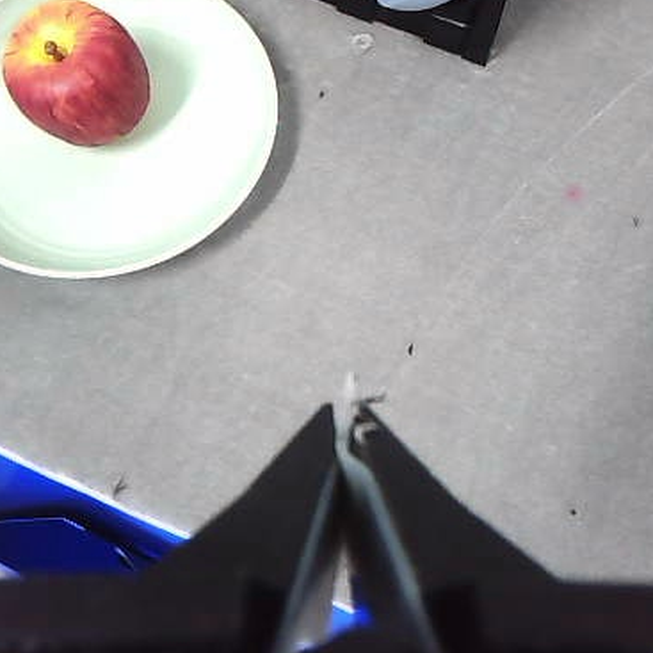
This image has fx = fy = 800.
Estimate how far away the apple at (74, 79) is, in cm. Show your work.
True size ≈ 6.8 cm
Opposite edges: (48, 132), (107, 14)
Size in the image = √((107 - 48)² + (132 - 14)²) = 132 px
Distance = focal length × true size / size in the image = 800 × 6.8 / 132 = 41.2 cm
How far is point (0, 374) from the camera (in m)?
0.419
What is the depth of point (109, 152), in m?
0.458
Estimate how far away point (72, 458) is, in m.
0.405
